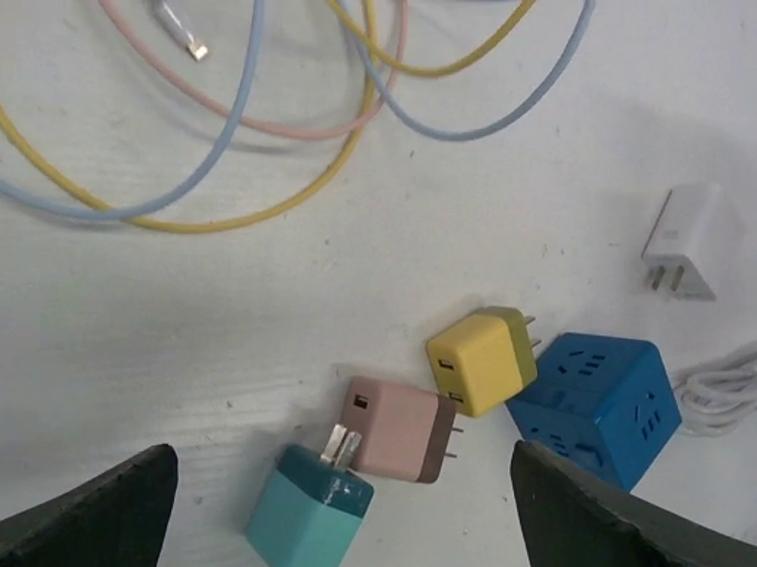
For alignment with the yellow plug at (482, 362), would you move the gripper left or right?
Right, I think.
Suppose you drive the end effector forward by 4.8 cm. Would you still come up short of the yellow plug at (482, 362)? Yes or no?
yes
